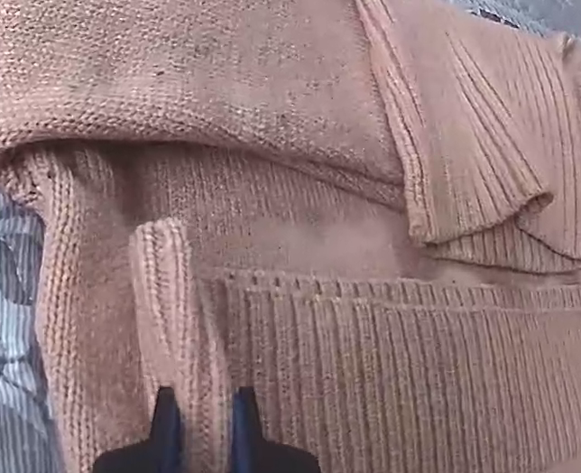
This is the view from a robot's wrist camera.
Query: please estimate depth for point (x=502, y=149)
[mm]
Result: Point (x=502, y=149) is at a depth of 248 mm.
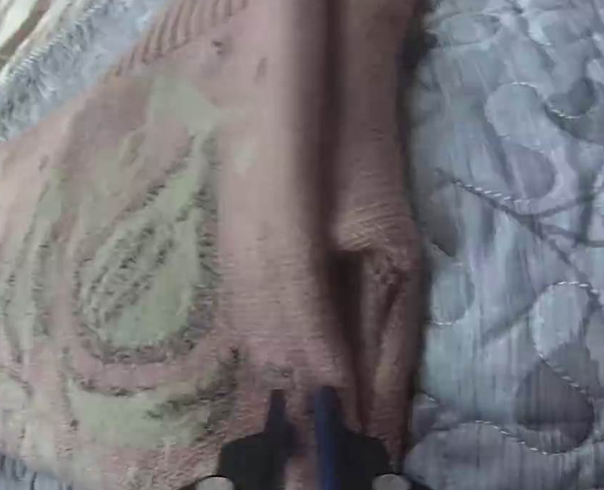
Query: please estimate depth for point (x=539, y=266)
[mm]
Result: Point (x=539, y=266) is at a depth of 94 mm.
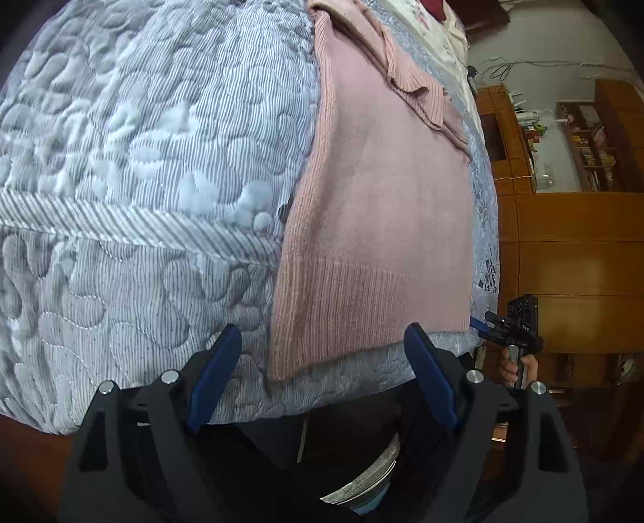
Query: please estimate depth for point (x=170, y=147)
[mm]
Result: Point (x=170, y=147) is at a depth of 95 mm.
